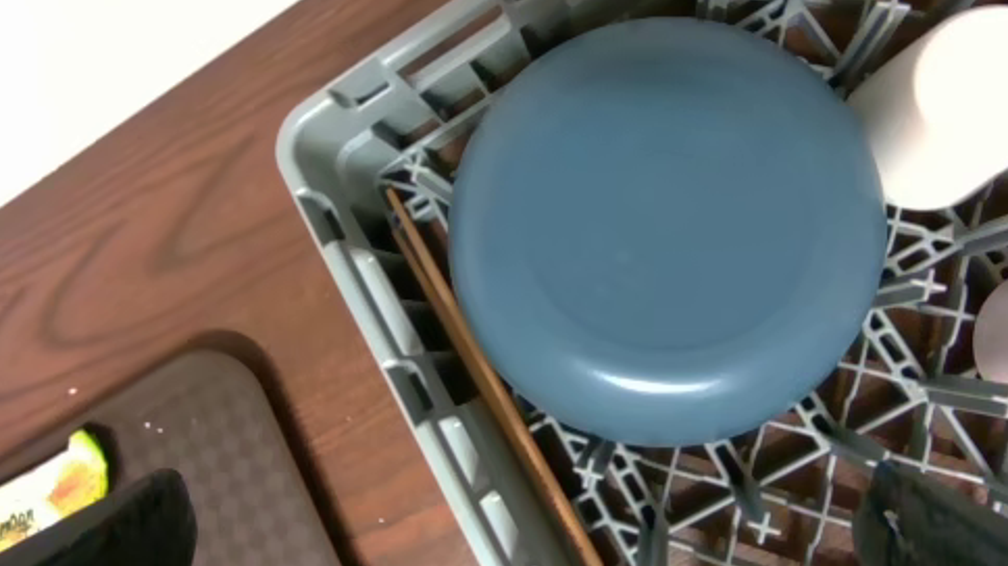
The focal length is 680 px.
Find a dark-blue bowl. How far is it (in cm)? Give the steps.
Location: (671, 219)
Edge pixels: (450, 232), (884, 232)
Apparent span = 884 − 450 = 434 px
Real span ≈ 17.9 cm
Depth = focal length × real span / apparent span = 680 × 17.9 / 434 = 28.0 cm
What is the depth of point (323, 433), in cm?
41.7
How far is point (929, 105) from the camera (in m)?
0.259
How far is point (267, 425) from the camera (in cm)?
42.0
